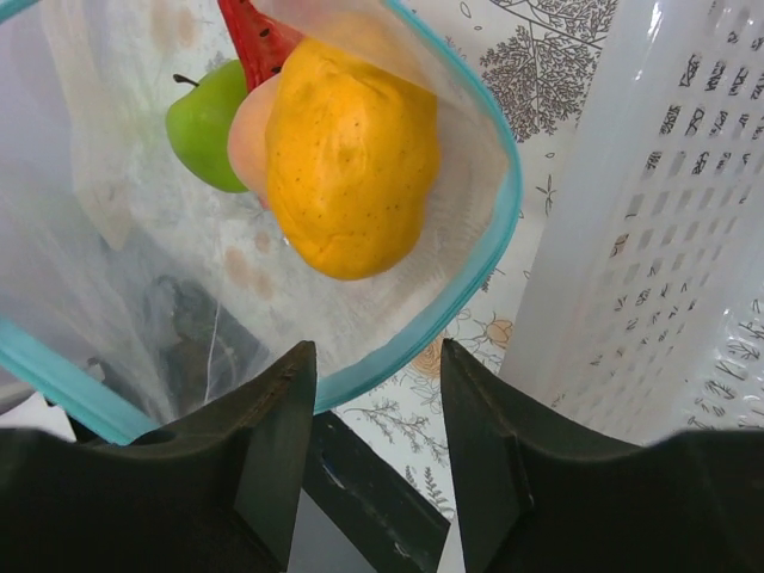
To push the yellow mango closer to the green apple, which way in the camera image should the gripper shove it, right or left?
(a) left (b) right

(a) left

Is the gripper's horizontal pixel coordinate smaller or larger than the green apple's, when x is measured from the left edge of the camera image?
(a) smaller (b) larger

(b) larger

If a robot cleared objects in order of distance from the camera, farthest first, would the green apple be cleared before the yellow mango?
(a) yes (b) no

(a) yes

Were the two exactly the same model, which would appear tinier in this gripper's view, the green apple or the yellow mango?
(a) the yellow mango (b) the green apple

(b) the green apple

